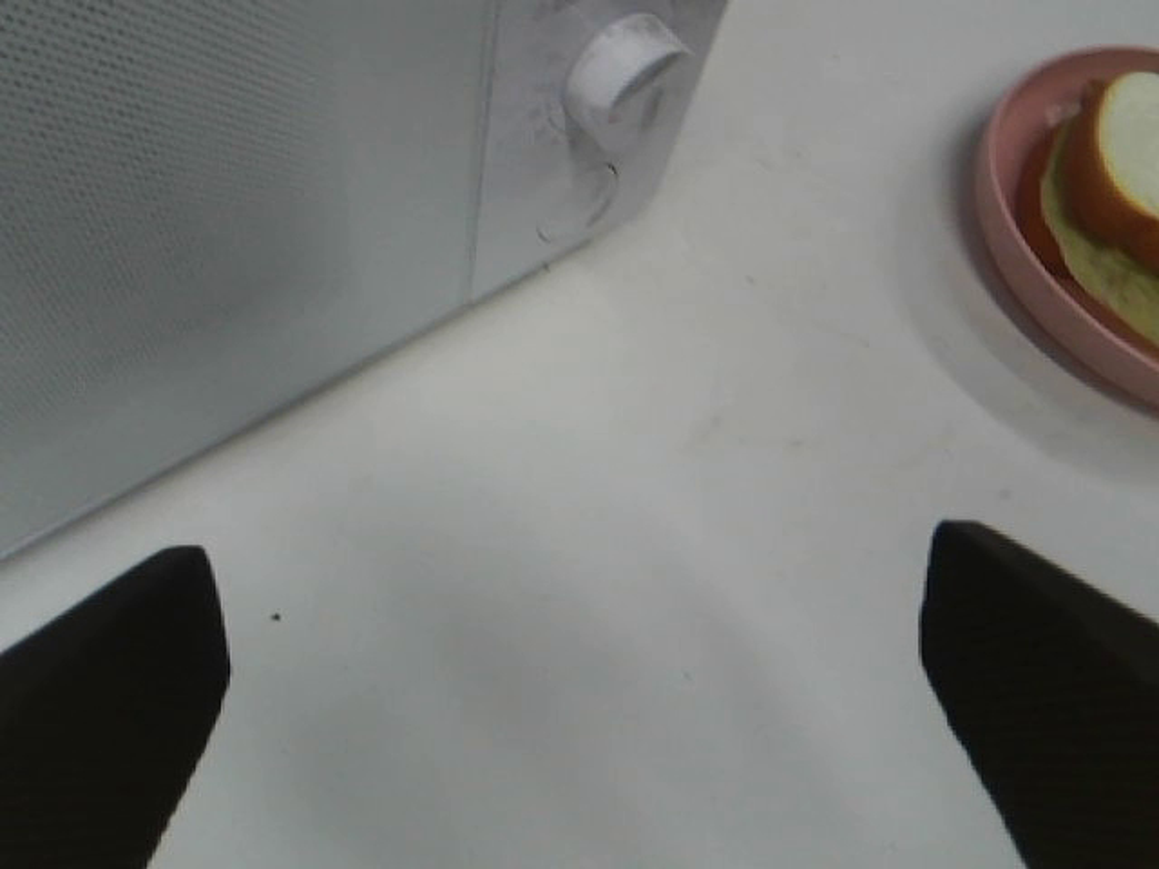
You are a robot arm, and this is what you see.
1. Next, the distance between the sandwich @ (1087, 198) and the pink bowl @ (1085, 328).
57 mm
